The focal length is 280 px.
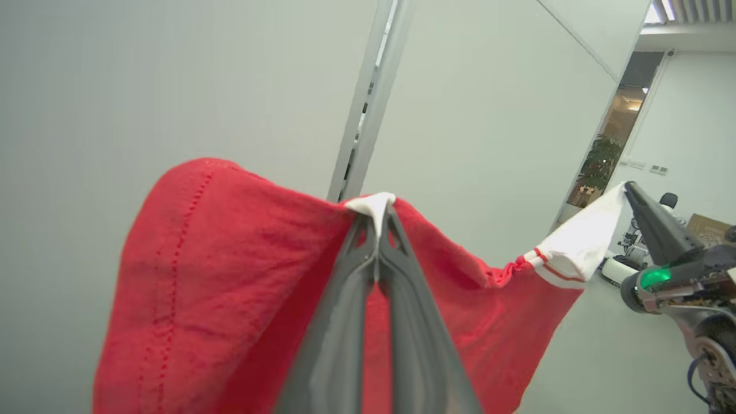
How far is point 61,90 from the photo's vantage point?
1.083ft

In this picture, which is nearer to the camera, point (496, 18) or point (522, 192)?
point (496, 18)

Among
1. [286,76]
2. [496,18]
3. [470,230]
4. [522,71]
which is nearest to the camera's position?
[286,76]

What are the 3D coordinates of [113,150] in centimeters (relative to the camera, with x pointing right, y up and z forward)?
(-35.7, 6.8, 38.0)

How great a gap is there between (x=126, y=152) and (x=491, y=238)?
965 mm

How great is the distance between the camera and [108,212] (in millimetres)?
398

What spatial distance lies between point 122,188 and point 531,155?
1027mm

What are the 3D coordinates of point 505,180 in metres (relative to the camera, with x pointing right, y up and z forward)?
(0.428, 0.058, 0.876)

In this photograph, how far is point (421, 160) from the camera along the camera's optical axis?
2.259ft

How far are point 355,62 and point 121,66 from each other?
0.358 metres

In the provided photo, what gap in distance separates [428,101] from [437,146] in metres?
0.116

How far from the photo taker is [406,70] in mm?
585

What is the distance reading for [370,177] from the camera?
0.627 metres

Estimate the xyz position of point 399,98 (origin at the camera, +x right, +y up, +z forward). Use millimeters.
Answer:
(67, 214, 600)

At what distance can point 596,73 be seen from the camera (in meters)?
0.940

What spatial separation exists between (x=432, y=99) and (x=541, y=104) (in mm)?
434

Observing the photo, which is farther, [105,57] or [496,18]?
[496,18]

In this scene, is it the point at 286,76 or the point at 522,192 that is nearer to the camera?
the point at 286,76

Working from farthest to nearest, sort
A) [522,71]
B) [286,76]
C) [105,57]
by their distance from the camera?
[522,71], [286,76], [105,57]

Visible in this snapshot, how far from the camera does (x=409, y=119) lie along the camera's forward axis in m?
0.631

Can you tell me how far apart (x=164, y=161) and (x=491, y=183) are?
2.650 ft

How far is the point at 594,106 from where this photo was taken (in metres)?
0.960

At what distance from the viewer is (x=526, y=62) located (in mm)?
750
